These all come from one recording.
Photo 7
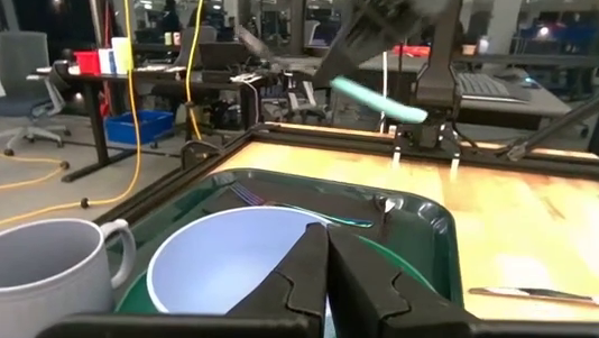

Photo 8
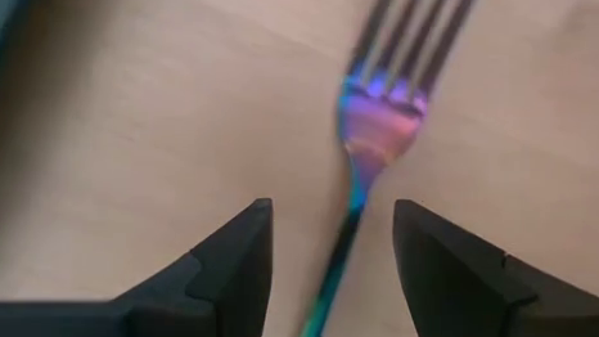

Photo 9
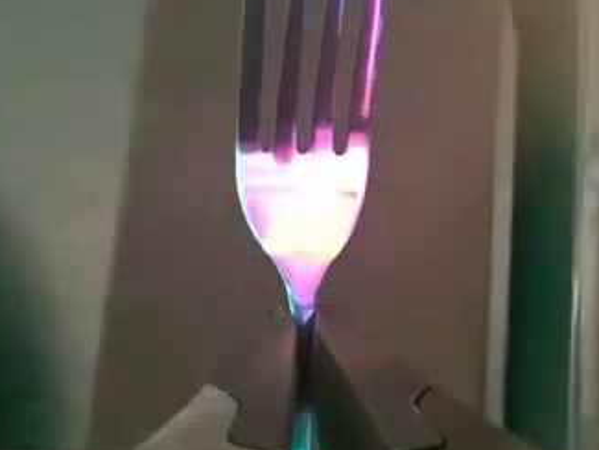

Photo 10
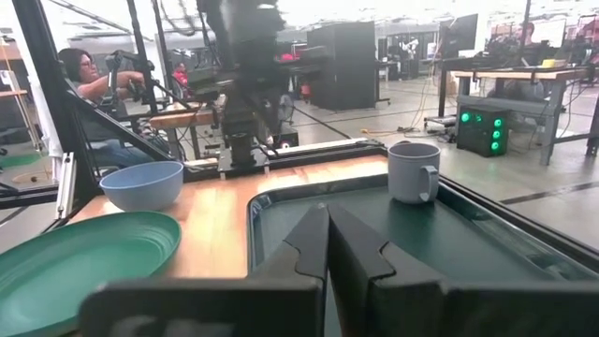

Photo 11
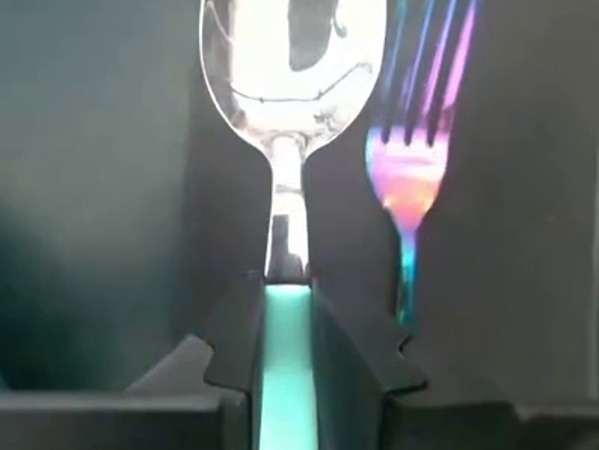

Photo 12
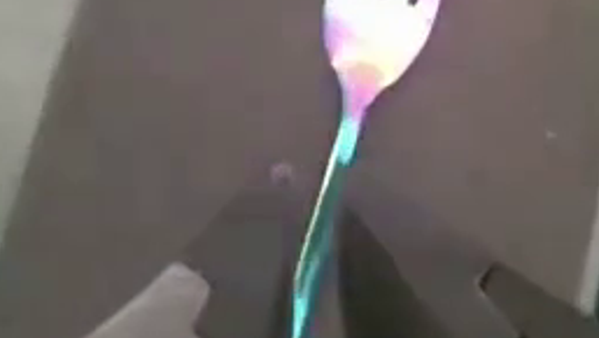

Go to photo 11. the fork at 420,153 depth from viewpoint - 15.1 centimeters
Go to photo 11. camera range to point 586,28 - 15.6 centimeters
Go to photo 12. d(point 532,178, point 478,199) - 1.3 centimeters
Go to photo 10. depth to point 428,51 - 501.2 centimeters
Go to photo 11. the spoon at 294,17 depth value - 11.0 centimeters
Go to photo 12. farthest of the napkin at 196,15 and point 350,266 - the napkin at 196,15
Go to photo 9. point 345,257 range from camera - 20.3 centimeters
